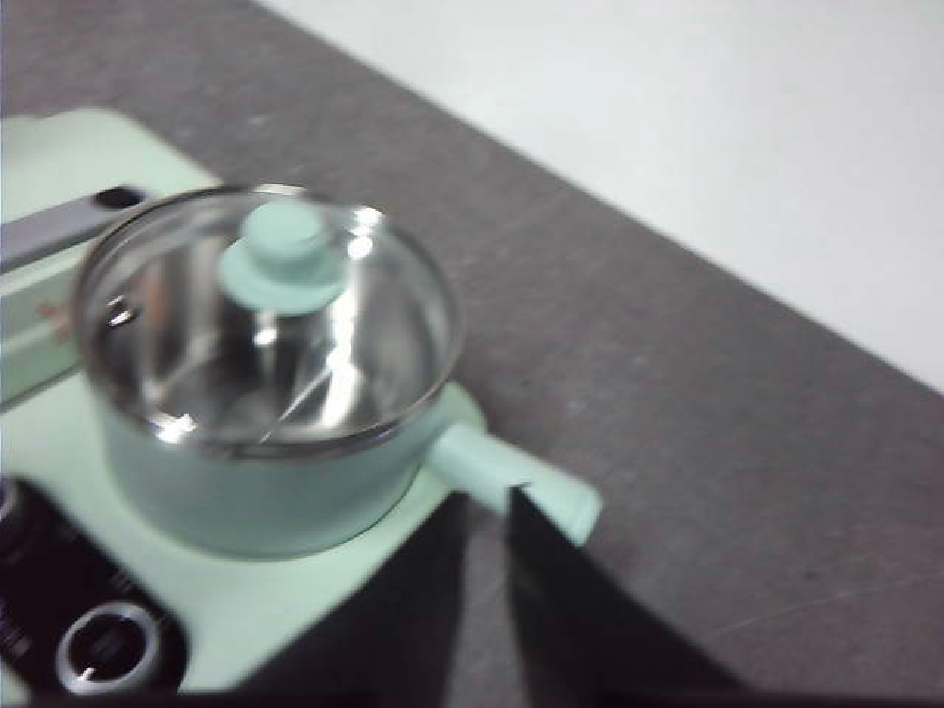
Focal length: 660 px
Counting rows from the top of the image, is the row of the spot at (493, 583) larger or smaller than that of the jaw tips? larger
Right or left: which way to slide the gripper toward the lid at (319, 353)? left
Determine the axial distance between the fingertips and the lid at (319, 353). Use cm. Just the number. 18.5
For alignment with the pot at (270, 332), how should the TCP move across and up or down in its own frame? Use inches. 3.8 left, 1.1 down
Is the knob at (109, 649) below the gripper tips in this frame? yes
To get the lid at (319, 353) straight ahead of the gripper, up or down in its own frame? down
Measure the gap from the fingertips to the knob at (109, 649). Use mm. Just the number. 198
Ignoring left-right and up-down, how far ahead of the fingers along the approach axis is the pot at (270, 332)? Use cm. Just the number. 18.0
